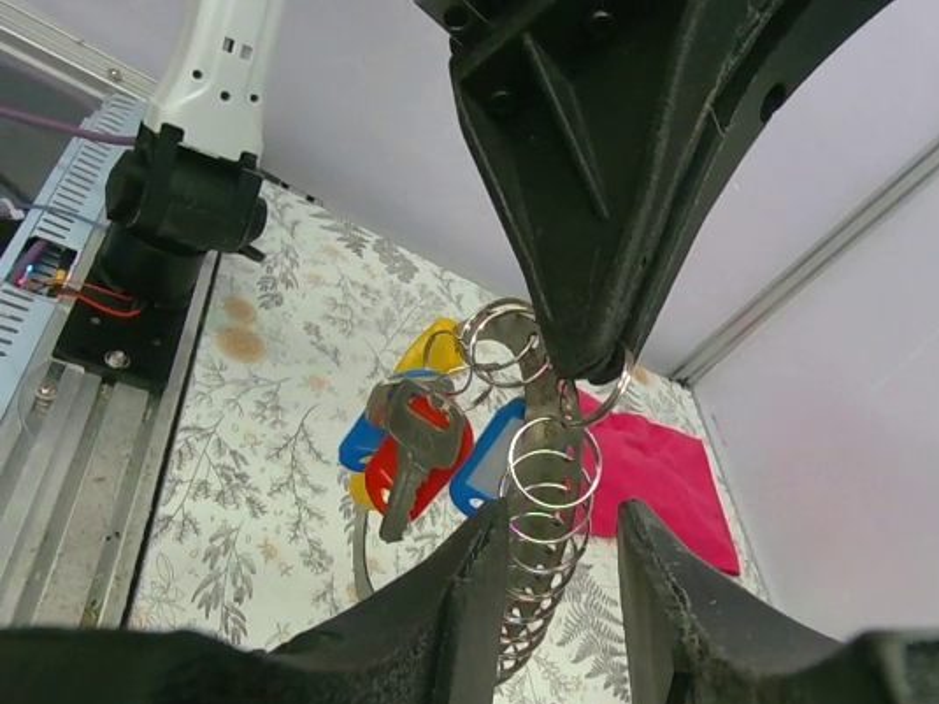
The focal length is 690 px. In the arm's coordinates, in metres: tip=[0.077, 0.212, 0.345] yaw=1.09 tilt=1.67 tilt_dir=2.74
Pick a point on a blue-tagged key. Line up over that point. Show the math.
Blue-tagged key: at (478, 480)
Where the gripper would land: (524, 547)
Offset right in the picture ≈ -0.008 m
Offset up in the picture ≈ 0.026 m
Picture right, in the arm's axes = (cos(yaw), sin(yaw)) = (cos(1.09), sin(1.09)) = (0.462, 0.887)
Picture up, in the arm's axes = (-sin(yaw), cos(yaw)) = (-0.887, 0.462)
Move = offset right * picture right + offset up * picture up = -0.008 * (0.462, 0.887) + 0.026 * (-0.887, 0.462) = (-0.027, 0.005) m
New position = tip + move = (0.077, 0.212) + (-0.027, 0.005) = (0.050, 0.217) m
Length of the move = sqrt((-0.027)^2 + 0.005^2) = 0.027 m
Already lined up (within 0.02 m)? 0.027 >= 0.02, so no
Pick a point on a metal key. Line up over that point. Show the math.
Metal key: at (427, 446)
Where the gripper would land: (524, 547)
Offset right in the picture ≈ -0.023 m
Offset up in the picture ≈ 0.030 m
Picture right, in the arm's axes = (cos(yaw), sin(yaw)) = (cos(1.09), sin(1.09)) = (0.462, 0.887)
Picture up, in the arm's axes = (-sin(yaw), cos(yaw)) = (-0.887, 0.462)
Move = offset right * picture right + offset up * picture up = -0.023 * (0.462, 0.887) + 0.030 * (-0.887, 0.462) = (-0.037, -0.007) m
New position = tip + move = (0.077, 0.212) + (-0.037, -0.007) = (0.040, 0.205) m
Length of the move = sqrt((-0.037)^2 + (-0.007)^2) = 0.038 m
Already lined up (within 0.02 m)? 0.038 >= 0.02, so no
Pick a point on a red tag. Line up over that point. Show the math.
Red tag: at (379, 473)
Where the gripper would land: (524, 547)
Offset right in the picture ≈ -0.027 m
Offset up in the picture ≈ 0.034 m
Picture right, in the arm's axes = (cos(yaw), sin(yaw)) = (cos(1.09), sin(1.09)) = (0.462, 0.887)
Picture up, in the arm's axes = (-sin(yaw), cos(yaw)) = (-0.887, 0.462)
Move = offset right * picture right + offset up * picture up = -0.027 * (0.462, 0.887) + 0.034 * (-0.887, 0.462) = (-0.043, -0.008) m
New position = tip + move = (0.077, 0.212) + (-0.043, -0.008) = (0.034, 0.204) m
Length of the move = sqrt((-0.043)^2 + (-0.008)^2) = 0.044 m
Already lined up (within 0.02 m)? 0.044 >= 0.02, so no
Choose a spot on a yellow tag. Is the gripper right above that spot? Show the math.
Yellow tag: at (446, 357)
Where the gripper would land: (524, 547)
Offset right in the picture ≈ -0.026 m
Offset up in the picture ≈ 0.060 m
Picture right, in the arm's axes = (cos(yaw), sin(yaw)) = (cos(1.09), sin(1.09)) = (0.462, 0.887)
Picture up, in the arm's axes = (-sin(yaw), cos(yaw)) = (-0.887, 0.462)
Move = offset right * picture right + offset up * picture up = -0.026 * (0.462, 0.887) + 0.060 * (-0.887, 0.462) = (-0.065, 0.005) m
New position = tip + move = (0.077, 0.212) + (-0.065, 0.005) = (0.012, 0.217) m
Length of the move = sqrt((-0.065)^2 + 0.005^2) = 0.065 m
Lined up (within 0.02 m)? 0.065 >= 0.02, so no
